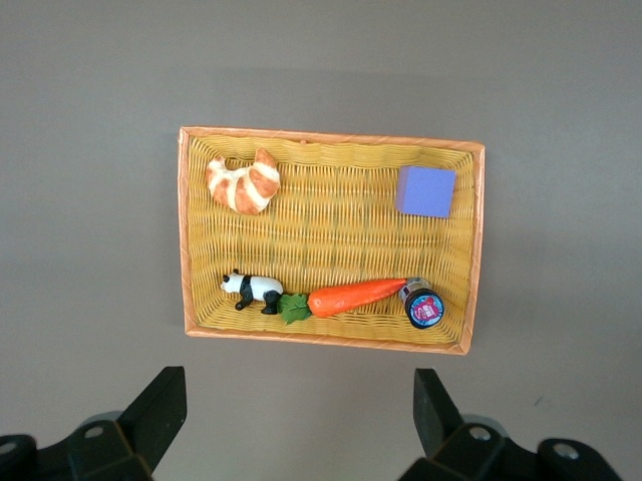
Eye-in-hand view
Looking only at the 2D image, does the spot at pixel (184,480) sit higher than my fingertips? no
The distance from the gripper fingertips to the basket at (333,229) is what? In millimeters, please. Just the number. 417
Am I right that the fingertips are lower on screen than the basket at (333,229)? yes
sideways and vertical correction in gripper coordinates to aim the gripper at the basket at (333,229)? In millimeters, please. 23 right and 48 up
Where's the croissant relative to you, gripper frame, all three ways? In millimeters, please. 95 left, 104 up and 367 forward
